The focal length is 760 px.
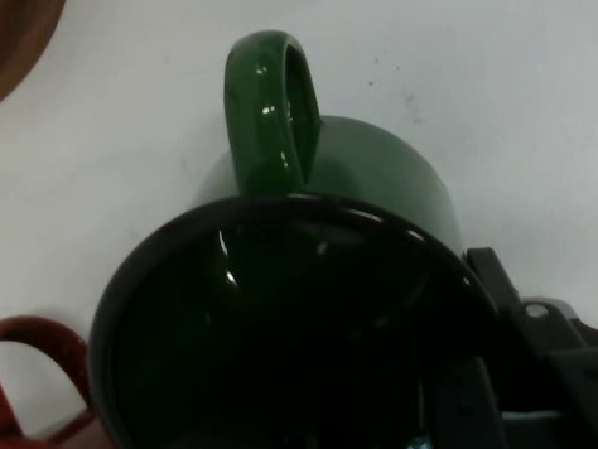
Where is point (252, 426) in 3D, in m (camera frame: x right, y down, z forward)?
(-0.007, 0.031, 0.120)

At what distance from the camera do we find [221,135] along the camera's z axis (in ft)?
0.859

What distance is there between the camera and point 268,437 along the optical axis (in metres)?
0.116

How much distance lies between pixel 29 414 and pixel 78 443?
10.7cm

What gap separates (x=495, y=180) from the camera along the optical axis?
0.239m

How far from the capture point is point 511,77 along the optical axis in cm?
23.6

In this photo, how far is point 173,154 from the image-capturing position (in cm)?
26.6

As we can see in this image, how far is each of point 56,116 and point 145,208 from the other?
0.154 feet

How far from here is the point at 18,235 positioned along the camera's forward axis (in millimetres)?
283

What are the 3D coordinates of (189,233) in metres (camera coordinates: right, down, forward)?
(-0.020, 0.002, 0.144)

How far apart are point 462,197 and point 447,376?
12.8 centimetres

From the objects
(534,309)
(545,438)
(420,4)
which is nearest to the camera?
(545,438)

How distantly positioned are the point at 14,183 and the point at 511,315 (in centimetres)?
19.9

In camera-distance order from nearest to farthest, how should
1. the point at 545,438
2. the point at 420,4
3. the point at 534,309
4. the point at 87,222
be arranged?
the point at 545,438, the point at 534,309, the point at 420,4, the point at 87,222

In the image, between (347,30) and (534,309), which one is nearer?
(534,309)

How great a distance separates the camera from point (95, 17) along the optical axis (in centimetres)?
27.2

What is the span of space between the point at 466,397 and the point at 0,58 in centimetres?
21.6

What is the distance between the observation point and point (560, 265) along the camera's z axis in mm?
234

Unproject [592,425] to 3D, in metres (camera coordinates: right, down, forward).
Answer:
(0.040, 0.027, 0.103)

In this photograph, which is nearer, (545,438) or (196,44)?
(545,438)

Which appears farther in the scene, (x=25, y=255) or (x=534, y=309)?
(x=25, y=255)

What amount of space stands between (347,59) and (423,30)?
0.026 metres

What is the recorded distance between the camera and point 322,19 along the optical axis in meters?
0.251
